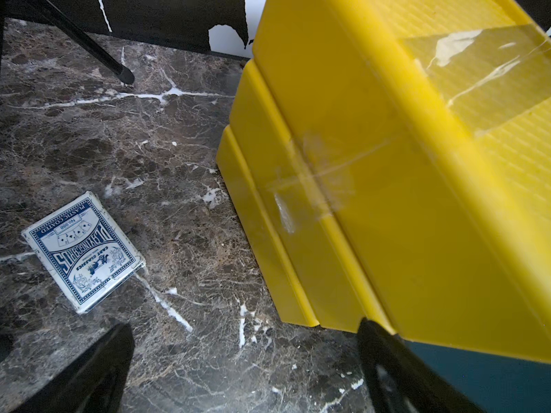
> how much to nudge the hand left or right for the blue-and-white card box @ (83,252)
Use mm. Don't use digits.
one hundred fifty millimetres to the left
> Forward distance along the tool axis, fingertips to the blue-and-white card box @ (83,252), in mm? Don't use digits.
one hundred twelve millimetres
